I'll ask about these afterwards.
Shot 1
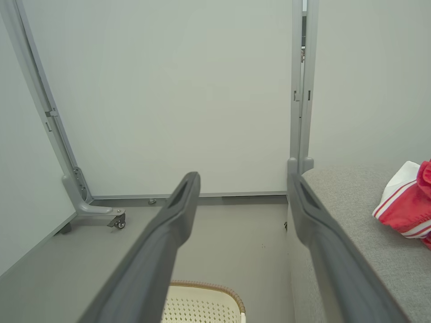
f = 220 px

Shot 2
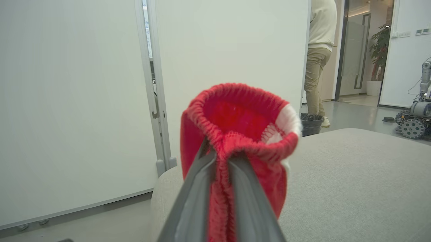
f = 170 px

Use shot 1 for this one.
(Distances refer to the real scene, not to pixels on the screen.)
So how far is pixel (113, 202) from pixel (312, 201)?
Estimated: 119 cm.
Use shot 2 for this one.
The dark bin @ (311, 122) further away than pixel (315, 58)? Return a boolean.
false
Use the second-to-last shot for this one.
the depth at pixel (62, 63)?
About 87 cm.
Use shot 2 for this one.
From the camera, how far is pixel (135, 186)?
The depth is 88 cm.
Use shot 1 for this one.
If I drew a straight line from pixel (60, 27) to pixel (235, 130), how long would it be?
Just about 74 cm.
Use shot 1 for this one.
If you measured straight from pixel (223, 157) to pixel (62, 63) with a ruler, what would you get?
They're about 72 cm apart.
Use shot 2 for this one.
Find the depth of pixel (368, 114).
I'd estimate 232 cm.
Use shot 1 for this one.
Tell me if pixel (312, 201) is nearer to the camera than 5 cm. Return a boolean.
false
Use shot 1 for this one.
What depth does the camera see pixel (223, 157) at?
Roughly 93 cm from the viewpoint.
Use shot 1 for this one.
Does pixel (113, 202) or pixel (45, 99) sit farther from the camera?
Pixel (113, 202) is the farther one.
